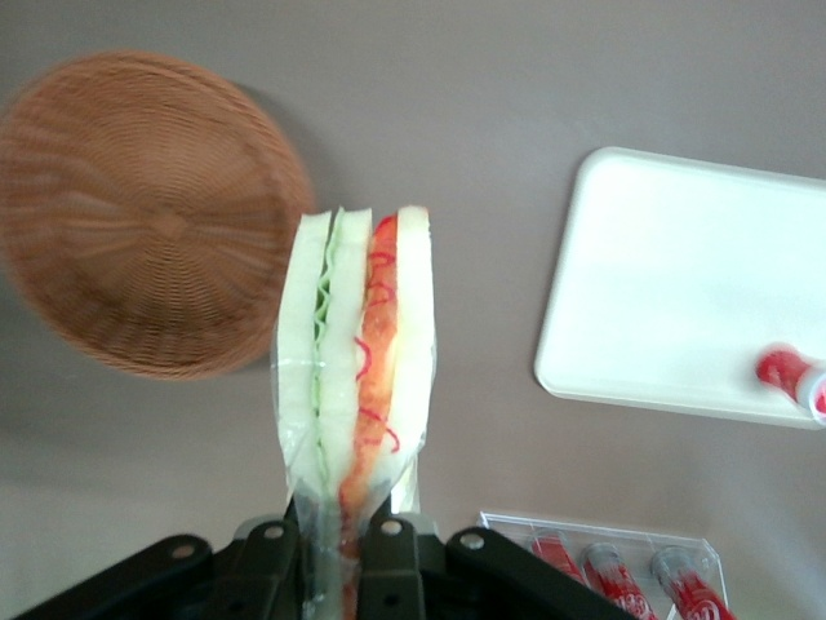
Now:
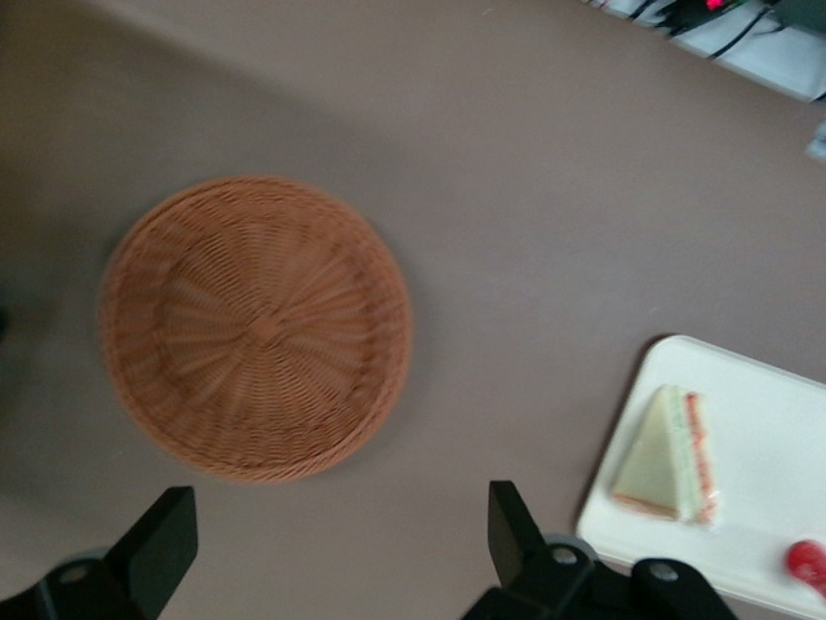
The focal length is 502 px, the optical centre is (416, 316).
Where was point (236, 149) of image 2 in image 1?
[72, 32]
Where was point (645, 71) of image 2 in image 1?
out of view
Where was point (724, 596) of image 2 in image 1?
[692, 410]
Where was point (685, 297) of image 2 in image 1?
[610, 104]
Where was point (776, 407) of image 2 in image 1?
[727, 209]
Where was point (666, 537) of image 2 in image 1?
[626, 365]
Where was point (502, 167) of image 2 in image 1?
out of view
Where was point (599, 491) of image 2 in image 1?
[549, 331]
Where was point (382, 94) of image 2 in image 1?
out of view
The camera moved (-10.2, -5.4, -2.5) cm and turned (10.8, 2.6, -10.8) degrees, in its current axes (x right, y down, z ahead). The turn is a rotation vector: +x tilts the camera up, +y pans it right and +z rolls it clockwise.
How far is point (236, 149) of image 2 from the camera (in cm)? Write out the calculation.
In image 1: (72, 32)
Lens distortion: small
Without the rotation = (72, 32) rotated by (-10.8, -2.6, 10.8) degrees = (120, 84)
Disparity in x = 120 - 236 = -116 px
Pixels from centre = 120 - 416 = -296 px
Depth = (focal length * move right - pixels from centre * move ahead) / disparity = (502 * (-10.2) - (-296) * (-2.5)) / (-116) = (-5120.4 - 740) / (-116) = -5860.4 / (-116) = 50.5 cm
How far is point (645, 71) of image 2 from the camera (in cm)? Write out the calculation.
In image 1: out of view, so can't triangulate
Depth by eye ≈ 51.3 cm
